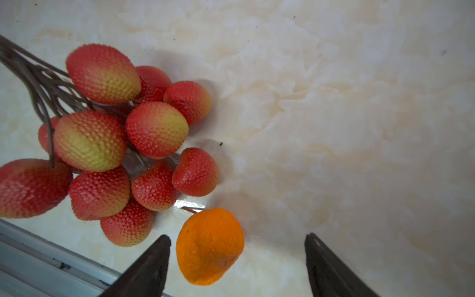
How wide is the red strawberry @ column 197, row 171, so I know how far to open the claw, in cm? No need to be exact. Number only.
3
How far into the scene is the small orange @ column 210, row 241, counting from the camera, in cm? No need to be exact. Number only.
12
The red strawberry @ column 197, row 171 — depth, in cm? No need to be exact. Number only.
13
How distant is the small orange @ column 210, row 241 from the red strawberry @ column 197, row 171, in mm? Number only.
47
